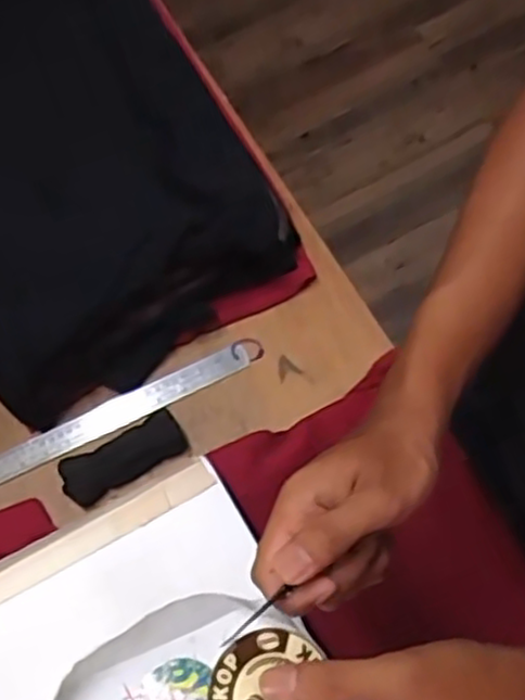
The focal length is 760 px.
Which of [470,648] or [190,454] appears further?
[190,454]

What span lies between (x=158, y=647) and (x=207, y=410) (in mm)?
293

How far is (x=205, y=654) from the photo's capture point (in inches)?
21.49

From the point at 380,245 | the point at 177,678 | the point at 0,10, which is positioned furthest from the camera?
the point at 380,245

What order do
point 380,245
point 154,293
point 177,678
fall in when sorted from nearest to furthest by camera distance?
point 177,678
point 154,293
point 380,245

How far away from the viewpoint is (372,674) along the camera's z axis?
0.314m

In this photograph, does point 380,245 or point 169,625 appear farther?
point 380,245

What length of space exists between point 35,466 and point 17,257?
0.216 metres

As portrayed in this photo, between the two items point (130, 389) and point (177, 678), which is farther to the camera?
point (130, 389)

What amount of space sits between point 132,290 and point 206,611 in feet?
1.077

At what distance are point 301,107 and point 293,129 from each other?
0.061 metres

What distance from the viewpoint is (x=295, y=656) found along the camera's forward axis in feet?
1.107

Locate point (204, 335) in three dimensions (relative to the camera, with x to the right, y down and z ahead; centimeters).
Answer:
(-6.1, -1.1, 82.4)

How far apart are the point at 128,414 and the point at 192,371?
80 mm

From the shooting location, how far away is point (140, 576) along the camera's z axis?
571 mm

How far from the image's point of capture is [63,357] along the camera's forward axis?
0.756m

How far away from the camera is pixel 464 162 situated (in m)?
1.839

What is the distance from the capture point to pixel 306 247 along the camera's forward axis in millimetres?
861

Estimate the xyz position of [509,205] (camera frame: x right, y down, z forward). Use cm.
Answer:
(14.3, -8.1, 44.7)

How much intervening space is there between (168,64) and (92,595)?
610mm

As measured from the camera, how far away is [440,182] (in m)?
1.833

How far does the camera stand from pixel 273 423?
78.4 centimetres

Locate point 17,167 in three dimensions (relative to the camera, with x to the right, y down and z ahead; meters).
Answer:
(-0.258, -0.186, 0.864)
